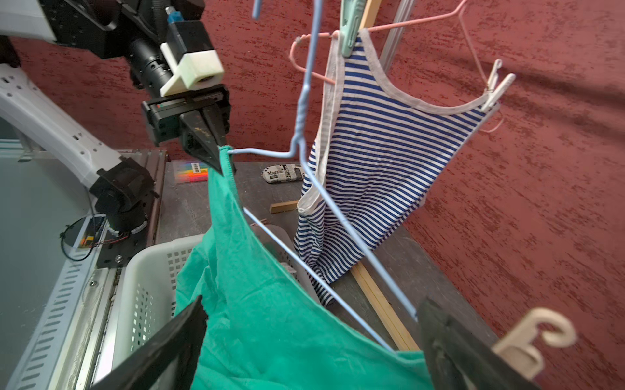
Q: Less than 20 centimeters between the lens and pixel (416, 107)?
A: no
